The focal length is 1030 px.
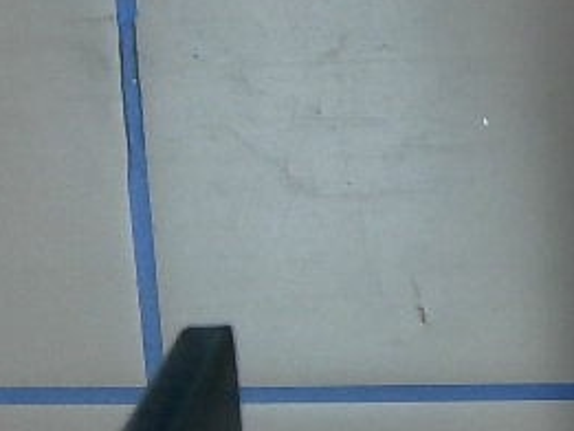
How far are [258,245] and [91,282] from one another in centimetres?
8.8

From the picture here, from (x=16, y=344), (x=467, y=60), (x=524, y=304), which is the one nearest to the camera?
(x=467, y=60)

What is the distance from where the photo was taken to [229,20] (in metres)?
0.493

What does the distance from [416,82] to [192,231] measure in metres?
0.137

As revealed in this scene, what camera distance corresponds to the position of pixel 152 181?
528mm

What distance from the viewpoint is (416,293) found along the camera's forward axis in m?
0.527

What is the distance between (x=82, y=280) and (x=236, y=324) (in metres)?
0.080

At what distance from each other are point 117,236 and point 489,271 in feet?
0.613

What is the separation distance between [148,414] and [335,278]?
40.8 cm

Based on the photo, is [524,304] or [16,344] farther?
[16,344]

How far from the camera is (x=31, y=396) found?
1.912ft

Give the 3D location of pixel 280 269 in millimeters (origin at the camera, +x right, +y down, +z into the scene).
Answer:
(-3, 27, 535)

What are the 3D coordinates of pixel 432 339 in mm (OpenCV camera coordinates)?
(74, 64, 535)

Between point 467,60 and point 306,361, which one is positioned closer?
point 467,60

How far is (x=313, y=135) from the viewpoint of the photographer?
0.506 meters

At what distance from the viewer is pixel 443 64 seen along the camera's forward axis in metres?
0.483

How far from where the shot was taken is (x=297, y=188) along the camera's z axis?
0.517 m

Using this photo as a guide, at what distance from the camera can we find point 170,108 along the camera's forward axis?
51.3cm

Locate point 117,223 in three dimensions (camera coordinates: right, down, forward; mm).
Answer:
(-83, 3, 540)

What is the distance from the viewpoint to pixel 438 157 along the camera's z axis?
0.500m

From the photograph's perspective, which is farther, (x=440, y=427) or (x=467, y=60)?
(x=440, y=427)

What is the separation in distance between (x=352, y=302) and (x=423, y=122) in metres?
0.102

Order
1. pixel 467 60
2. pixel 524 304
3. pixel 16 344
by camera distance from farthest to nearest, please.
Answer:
1. pixel 16 344
2. pixel 524 304
3. pixel 467 60
